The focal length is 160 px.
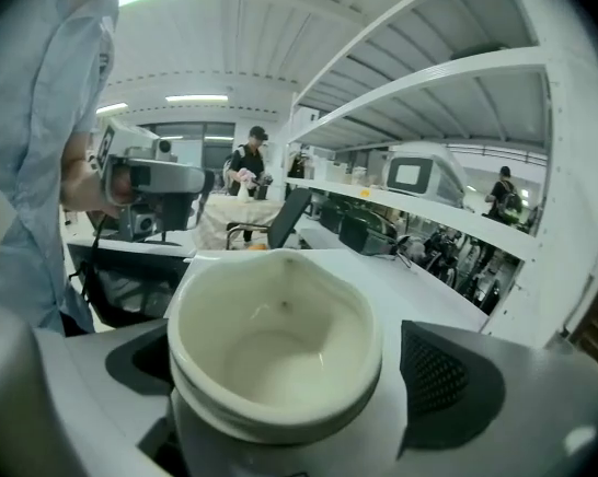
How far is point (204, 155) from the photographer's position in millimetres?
3982

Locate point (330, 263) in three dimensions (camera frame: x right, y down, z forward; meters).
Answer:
(0.051, 0.040, 0.265)

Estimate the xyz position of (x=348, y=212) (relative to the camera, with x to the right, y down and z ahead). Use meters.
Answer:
(0.336, -0.173, 1.090)

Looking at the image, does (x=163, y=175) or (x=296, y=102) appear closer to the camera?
(x=163, y=175)

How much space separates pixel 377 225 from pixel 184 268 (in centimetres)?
97.2

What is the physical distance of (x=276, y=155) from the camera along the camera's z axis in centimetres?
458.9

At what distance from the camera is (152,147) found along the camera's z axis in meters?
0.14

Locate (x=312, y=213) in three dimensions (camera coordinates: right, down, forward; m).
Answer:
(0.137, -0.247, 1.644)

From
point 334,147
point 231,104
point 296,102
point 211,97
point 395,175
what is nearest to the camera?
point 395,175

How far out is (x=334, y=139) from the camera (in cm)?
138.0

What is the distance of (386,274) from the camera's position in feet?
2.67

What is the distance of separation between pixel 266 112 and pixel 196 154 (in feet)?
7.76

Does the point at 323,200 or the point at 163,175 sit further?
the point at 323,200

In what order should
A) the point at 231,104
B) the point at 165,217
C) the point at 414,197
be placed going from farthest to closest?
the point at 231,104 → the point at 414,197 → the point at 165,217

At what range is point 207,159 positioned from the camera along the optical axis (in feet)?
13.24

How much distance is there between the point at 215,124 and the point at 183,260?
211.00 inches

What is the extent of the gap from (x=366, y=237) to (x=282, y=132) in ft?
15.96

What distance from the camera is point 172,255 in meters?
0.21

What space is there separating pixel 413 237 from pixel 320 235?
78.3cm

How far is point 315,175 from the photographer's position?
1831 millimetres

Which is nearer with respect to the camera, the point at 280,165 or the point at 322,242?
the point at 322,242

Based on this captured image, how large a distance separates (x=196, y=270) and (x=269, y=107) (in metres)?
5.06

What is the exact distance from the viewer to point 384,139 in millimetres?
1093
